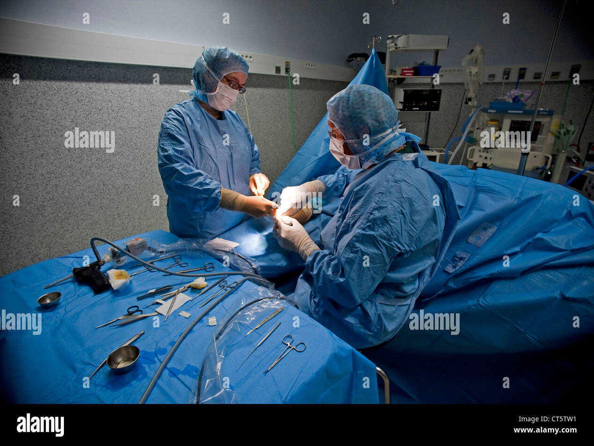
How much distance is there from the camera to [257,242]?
4.94 ft

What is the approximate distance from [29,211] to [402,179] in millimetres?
1884

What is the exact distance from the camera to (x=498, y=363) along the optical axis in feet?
3.81

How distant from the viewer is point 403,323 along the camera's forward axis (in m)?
1.11

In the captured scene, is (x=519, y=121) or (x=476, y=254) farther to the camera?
(x=519, y=121)

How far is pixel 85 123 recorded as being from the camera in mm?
1676

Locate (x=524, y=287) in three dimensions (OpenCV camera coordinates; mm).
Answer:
(869, 246, 1122)

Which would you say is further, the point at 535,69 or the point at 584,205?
the point at 535,69

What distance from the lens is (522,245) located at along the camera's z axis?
3.99ft

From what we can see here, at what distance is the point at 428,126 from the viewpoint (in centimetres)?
281

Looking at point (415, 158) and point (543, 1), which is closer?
point (415, 158)

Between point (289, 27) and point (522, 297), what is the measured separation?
2843 millimetres

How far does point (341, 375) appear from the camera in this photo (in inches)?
30.2

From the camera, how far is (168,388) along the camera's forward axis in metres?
0.67

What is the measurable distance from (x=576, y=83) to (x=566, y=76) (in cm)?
10

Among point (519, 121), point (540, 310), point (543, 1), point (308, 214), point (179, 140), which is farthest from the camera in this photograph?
point (543, 1)

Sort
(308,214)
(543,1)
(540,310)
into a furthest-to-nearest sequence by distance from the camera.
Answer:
(543,1)
(308,214)
(540,310)

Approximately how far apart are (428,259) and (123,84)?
196 cm

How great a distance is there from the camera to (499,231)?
1.27m

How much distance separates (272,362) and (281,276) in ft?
2.50

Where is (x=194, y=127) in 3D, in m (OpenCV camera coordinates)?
(-0.51, -0.47, 1.44)

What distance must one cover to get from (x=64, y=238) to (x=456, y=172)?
2.28 m

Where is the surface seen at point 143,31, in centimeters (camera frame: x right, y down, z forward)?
(-95, -118, 181)
